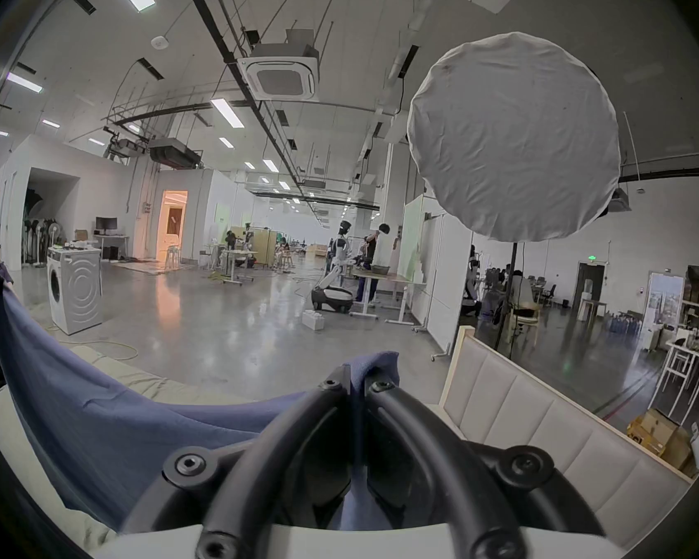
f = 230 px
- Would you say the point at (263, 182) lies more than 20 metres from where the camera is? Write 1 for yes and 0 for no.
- 0
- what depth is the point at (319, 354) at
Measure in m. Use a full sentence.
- The z-distance from the camera to the point at (319, 354) is 2.41 metres.
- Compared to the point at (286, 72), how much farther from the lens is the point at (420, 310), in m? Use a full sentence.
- Taking the point at (286, 72) as the reference, the point at (420, 310) is farther away by 1.60 metres.
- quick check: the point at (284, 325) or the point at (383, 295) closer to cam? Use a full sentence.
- Of the point at (284, 325) and the point at (383, 295), the shallower in depth is the point at (284, 325).
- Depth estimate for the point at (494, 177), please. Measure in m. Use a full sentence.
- The camera sees the point at (494, 177) at a depth of 0.71 metres.
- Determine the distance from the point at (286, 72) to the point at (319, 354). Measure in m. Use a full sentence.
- The direct distance between the point at (286, 72) and the point at (319, 354) works out to 3.44 metres.
